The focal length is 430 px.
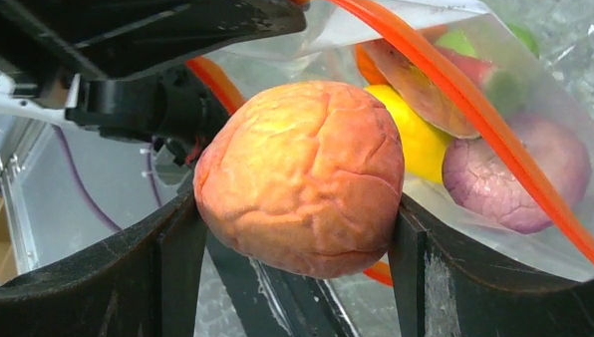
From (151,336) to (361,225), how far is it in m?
0.057

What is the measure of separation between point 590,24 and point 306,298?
12.85 inches

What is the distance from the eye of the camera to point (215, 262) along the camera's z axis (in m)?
0.494

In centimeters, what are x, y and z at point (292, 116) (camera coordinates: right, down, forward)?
(-0.1, -1.5, 12.0)

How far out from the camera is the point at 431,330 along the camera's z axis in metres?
0.096

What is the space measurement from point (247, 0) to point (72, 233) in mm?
684

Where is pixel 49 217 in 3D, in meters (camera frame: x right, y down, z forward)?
(-0.428, 0.085, 0.767)

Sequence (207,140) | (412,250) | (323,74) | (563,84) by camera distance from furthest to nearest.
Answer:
(207,140) > (323,74) > (563,84) > (412,250)

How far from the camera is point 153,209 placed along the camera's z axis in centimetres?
57.2

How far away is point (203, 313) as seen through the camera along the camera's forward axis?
1.648ft

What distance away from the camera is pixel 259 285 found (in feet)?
1.478

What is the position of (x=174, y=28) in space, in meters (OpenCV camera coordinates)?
(-0.044, -0.051, 0.156)

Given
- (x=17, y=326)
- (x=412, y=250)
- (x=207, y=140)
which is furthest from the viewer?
(x=207, y=140)

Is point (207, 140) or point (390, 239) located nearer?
point (390, 239)

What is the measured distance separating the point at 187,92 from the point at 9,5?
37.8 centimetres

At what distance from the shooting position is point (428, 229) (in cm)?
10.1

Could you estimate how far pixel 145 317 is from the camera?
0.317 feet

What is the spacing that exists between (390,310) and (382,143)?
0.284 meters

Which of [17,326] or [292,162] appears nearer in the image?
[17,326]

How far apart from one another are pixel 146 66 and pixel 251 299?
1.106 ft

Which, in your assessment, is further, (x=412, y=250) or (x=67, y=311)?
(x=412, y=250)

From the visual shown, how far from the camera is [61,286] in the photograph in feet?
0.227

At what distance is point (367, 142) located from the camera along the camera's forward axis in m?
0.116
